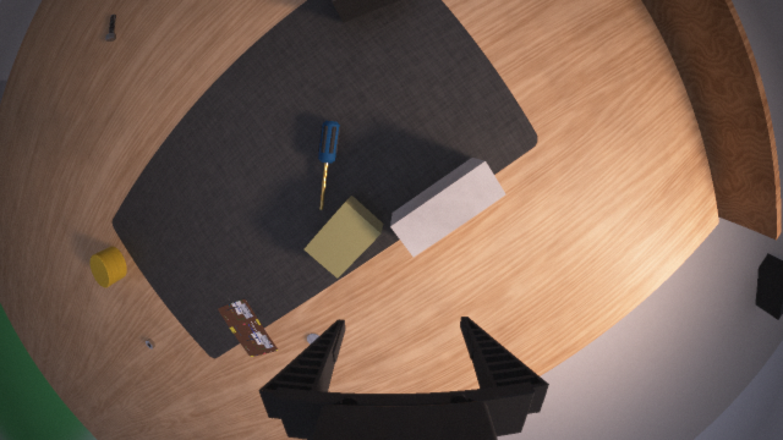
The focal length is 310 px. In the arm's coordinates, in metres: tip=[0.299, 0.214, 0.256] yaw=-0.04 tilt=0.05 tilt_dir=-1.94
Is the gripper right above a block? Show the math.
Block: at (445, 205)
Spot straight below the gripper: (403, 228)
Gap right in the picture ≈ 0.038 m
Gap up in the picture ≈ 0.035 m
Picture right, in the arm's axes = (cos(yaw), sin(yaw)) = (cos(-0.04), sin(-0.04)) = (0.999, -0.040)
Picture up, in the arm's axes = (-sin(yaw), cos(yaw)) = (0.040, 0.999)
Move = gap right × picture right + gap up × picture up = 0.038 × (0.999, -0.040) + 0.035 × (0.040, 0.999) = (0.039, 0.033) m
Target = tip + move = (0.299, 0.214) + (0.039, 0.033) = (0.338, 0.247) m
Length of the move = √(0.039² + 0.033²) = 0.051 m
Lined up (within 0.02 m)? 0.051 ≥ 0.02, so no
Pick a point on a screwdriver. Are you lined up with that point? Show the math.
Screwdriver: at (328, 149)
Spot straight below the gripper: (403, 228)
Gap right in the picture ≈ -0.069 m
Gap up in the picture ≈ 0.085 m
Picture right, in the arm's axes = (cos(yaw), sin(yaw)) = (cos(-0.04), sin(-0.04)) = (0.999, -0.040)
Picture up, in the arm's axes = (-sin(yaw), cos(yaw)) = (0.040, 0.999)
Move = gap right × picture right + gap up × picture up = -0.069 × (0.999, -0.040) + 0.085 × (0.040, 0.999) = (-0.066, 0.088) m
Target = tip + move = (0.299, 0.214) + (-0.066, 0.088) = (0.233, 0.302) m
Length of the move = √((-0.066)² + 0.088²) = 0.110 m
Lined up (within 0.02 m)? 0.110 ≥ 0.02, so no
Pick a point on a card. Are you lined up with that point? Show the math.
Card: at (247, 328)
Spot straight below the gripper: (403, 228)
Gap right in the picture ≈ -0.211 m
Gap up in the picture ≈ -0.136 m
Picture right, in the arm's axes = (cos(yaw), sin(yaw)) = (cos(-0.04), sin(-0.04)) = (0.999, -0.040)
Picture up, in the arm's axes = (-sin(yaw), cos(yaw)) = (0.040, 0.999)
Move = gap right × picture right + gap up × picture up = -0.211 × (0.999, -0.040) + (-0.136) × (0.040, 0.999) = (-0.216, -0.127) m
Target = tip + move = (0.299, 0.214) + (-0.216, -0.127) = (0.083, 0.087) m
Length of the move = √((-0.216)² + (-0.127)²) = 0.251 m
Lined up (within 0.02 m)? 0.251 ≥ 0.02, so no
